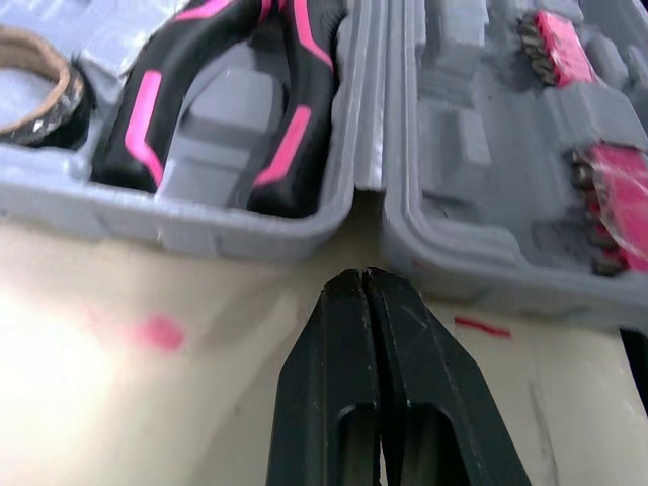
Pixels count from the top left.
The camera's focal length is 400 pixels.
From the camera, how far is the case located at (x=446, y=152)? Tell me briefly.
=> That's 12.0 cm.
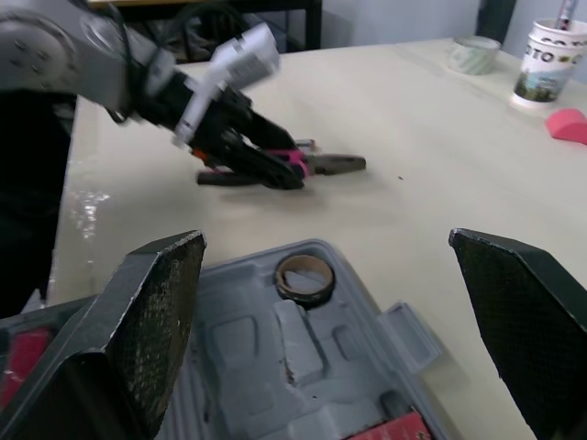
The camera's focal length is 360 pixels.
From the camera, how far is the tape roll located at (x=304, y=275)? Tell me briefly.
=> That's 26.7 cm.
